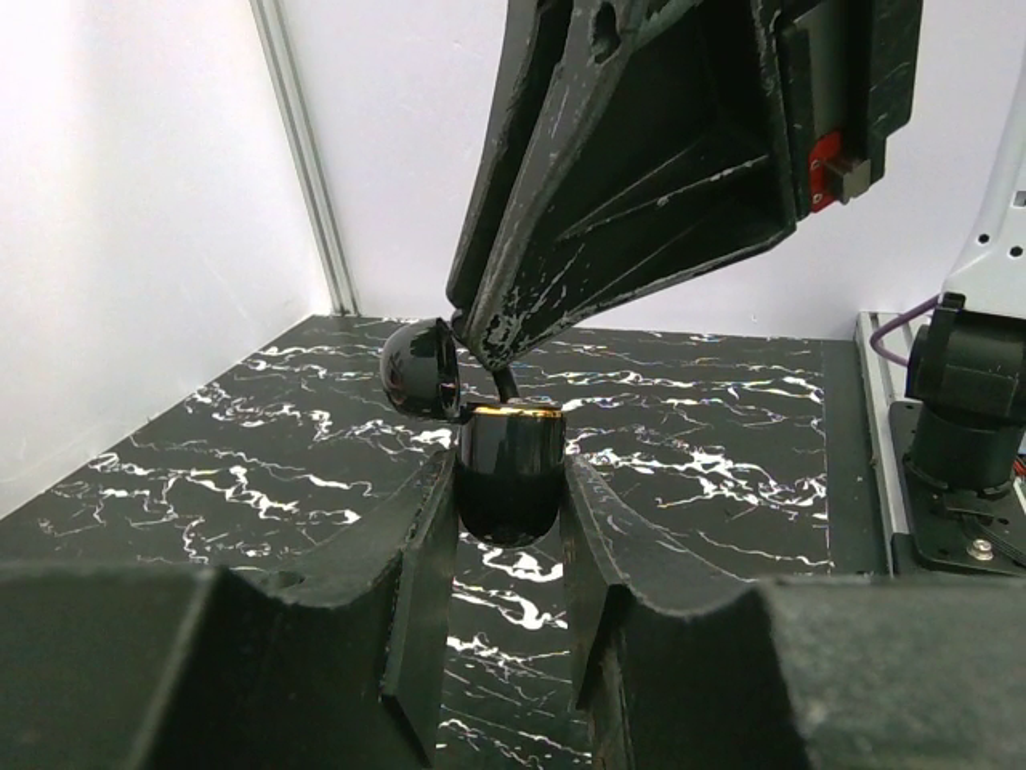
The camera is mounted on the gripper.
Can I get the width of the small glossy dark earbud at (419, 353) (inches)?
0.6
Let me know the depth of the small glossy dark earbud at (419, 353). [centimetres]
12.8
